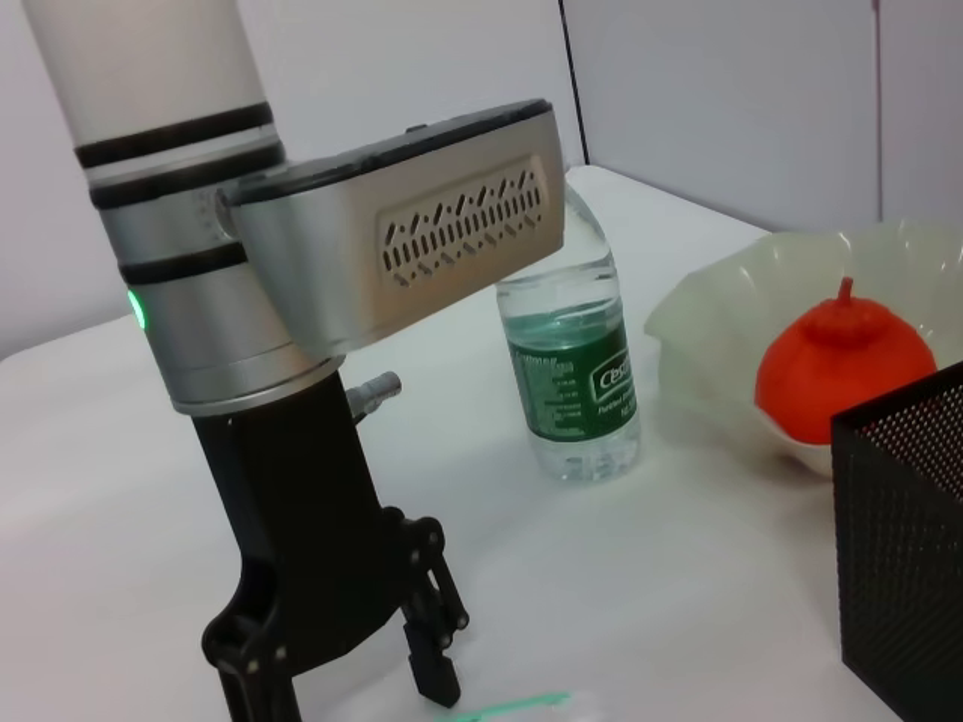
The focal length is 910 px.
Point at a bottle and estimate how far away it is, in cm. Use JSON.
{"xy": [560, 307], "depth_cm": 42.3}
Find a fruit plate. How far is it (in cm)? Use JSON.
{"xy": [719, 319], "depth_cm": 51.6}
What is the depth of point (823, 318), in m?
0.430
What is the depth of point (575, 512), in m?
0.453
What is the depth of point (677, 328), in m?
0.496
